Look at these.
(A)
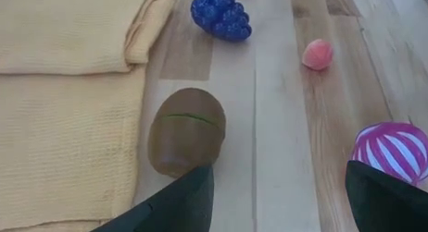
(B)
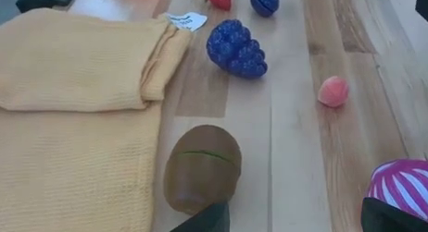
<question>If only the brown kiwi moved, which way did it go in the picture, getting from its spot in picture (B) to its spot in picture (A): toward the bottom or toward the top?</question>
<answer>toward the top</answer>
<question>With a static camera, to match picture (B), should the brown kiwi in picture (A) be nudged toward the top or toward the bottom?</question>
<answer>toward the bottom</answer>
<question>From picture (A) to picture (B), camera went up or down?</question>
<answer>up</answer>
